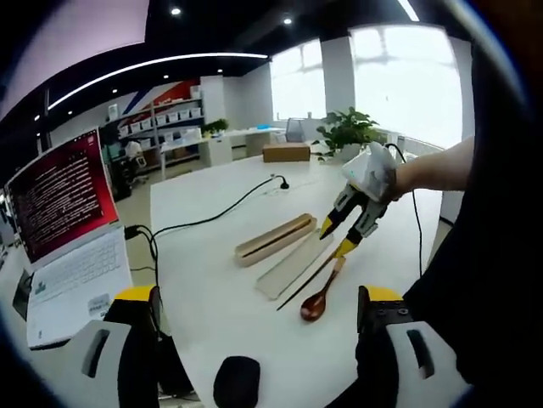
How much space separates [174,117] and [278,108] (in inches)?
103.29

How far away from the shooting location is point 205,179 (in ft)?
2.954

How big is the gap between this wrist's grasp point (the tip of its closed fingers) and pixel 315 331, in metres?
0.195

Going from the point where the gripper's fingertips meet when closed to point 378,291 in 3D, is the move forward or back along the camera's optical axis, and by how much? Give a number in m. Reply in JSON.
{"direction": "back", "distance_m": 0.038}

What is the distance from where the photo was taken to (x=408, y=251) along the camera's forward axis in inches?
13.27

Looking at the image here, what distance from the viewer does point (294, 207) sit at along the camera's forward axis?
1.893ft

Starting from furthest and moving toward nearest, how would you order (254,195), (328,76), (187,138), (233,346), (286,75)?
1. (286,75)
2. (187,138)
3. (328,76)
4. (254,195)
5. (233,346)

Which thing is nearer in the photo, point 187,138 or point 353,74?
point 353,74

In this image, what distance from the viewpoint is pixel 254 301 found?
0.292m

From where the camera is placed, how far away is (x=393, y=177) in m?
0.225

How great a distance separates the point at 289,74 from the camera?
122.91 inches

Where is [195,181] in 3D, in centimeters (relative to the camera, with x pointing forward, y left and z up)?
(89.3, 37.2, 13.1)

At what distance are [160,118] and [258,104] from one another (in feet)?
8.502

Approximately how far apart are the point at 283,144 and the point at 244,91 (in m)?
4.577

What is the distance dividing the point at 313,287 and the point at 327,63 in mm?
3300

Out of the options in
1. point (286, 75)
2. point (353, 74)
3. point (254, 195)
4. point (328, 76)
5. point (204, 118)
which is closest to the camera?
point (254, 195)

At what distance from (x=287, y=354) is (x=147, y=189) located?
367.6 centimetres

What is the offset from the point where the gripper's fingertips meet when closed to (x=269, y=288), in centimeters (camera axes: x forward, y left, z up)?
(19.1, -0.9, -10.5)

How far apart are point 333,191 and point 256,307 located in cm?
52.8

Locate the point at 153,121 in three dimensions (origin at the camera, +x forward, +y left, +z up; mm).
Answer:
(3472, 2824, 2127)

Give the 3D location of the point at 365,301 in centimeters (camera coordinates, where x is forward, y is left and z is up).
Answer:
(8.1, -5.7, -5.4)

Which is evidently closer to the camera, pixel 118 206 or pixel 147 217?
pixel 147 217

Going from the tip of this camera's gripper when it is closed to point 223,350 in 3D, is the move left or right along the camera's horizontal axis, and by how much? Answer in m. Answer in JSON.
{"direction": "left", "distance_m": 0.063}

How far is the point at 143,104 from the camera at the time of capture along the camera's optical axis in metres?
3.265

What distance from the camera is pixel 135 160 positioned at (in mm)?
3193

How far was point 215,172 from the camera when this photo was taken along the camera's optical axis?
99.1 cm

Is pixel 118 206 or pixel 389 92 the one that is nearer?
pixel 389 92
